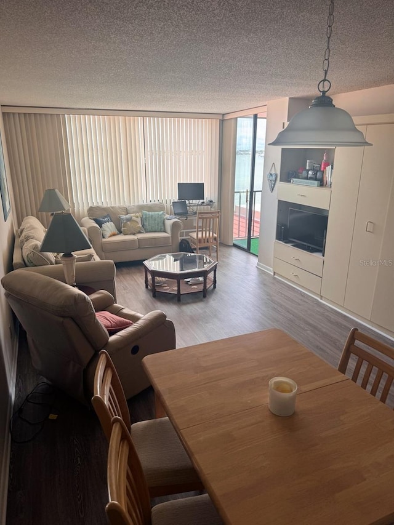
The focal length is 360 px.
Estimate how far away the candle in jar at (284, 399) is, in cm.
146.7
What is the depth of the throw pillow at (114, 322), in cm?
269.7
